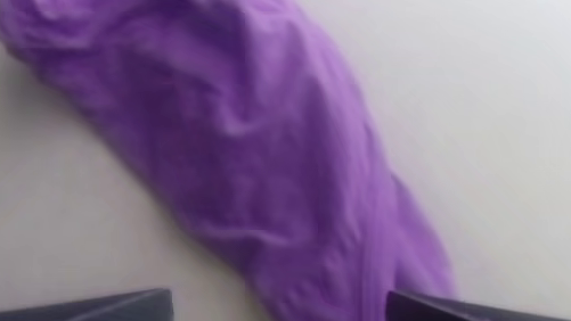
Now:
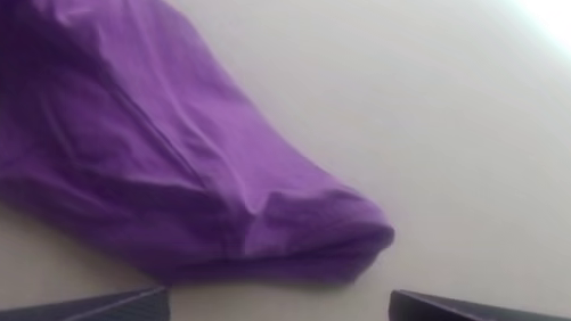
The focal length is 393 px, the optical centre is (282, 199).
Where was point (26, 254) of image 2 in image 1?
[205, 296]
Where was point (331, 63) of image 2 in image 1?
[556, 83]
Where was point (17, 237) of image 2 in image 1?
[192, 274]
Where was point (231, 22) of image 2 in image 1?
[444, 17]
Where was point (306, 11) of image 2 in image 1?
[523, 12]
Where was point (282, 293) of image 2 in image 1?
out of view
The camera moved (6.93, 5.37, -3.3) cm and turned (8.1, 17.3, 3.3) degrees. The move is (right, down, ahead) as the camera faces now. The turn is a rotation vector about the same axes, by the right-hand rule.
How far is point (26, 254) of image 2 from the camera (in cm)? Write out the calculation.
Same point in image 1: (205, 296)
Lens distortion: too large to triangulate
Depth ≈ 22.3 cm
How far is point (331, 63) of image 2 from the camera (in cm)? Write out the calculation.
Same point in image 1: (556, 83)
Lens distortion: too large to triangulate
Depth ≈ 28.9 cm
